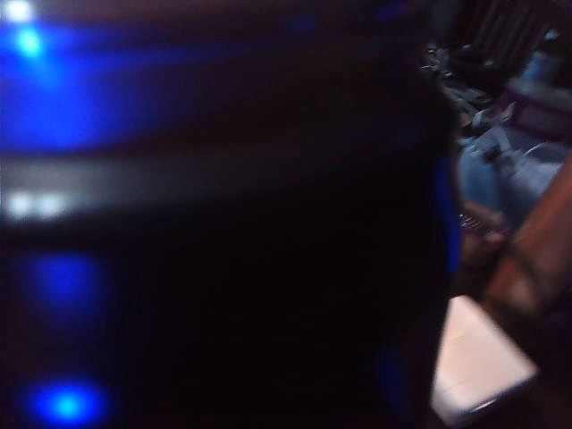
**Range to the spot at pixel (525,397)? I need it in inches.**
11.8in

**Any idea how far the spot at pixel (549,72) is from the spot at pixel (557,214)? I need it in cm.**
76.8cm

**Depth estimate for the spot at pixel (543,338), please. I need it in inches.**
12.9in

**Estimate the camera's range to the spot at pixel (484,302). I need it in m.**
0.346m

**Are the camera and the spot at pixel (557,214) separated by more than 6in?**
yes

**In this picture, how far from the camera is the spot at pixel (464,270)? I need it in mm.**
358mm

